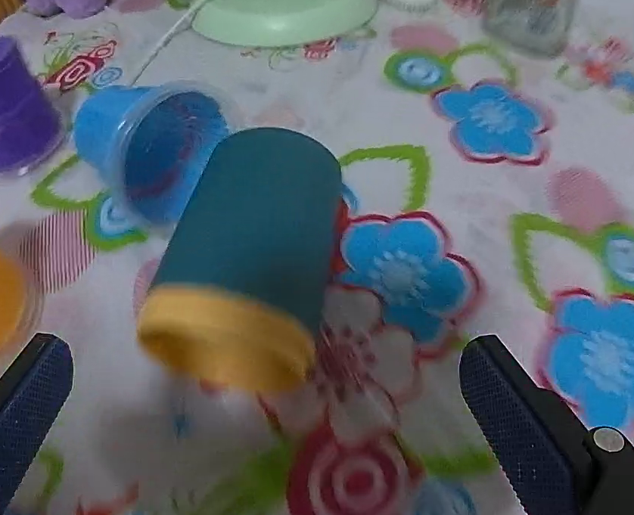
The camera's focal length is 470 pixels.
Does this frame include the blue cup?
yes
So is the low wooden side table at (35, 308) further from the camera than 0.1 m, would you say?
not in view
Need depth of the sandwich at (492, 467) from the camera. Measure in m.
not visible
